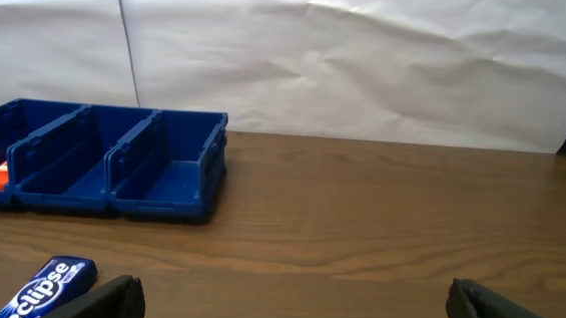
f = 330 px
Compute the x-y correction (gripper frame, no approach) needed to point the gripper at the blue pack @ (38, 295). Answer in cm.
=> left 19.0; down 11.2
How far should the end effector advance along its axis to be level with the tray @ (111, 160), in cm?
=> 23.4
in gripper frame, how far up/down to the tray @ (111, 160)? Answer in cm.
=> down 7.1
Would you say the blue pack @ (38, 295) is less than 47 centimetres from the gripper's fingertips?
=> Yes
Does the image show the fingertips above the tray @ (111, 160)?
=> No
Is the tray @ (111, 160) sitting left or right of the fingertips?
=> left
